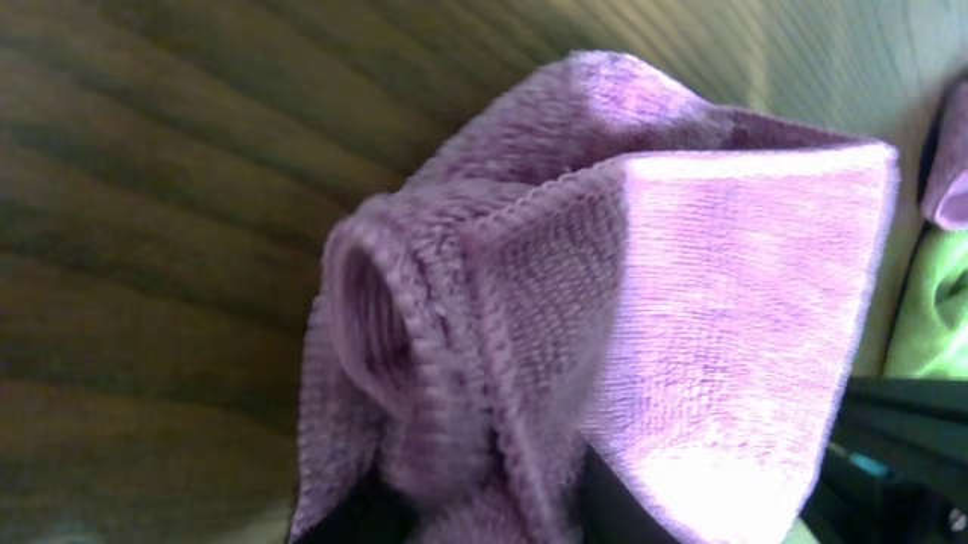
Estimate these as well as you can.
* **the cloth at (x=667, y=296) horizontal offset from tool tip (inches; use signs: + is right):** +1.6
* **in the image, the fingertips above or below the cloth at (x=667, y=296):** below
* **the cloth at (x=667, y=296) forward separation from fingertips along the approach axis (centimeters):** 2.5
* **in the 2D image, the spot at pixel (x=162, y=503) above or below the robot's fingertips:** below
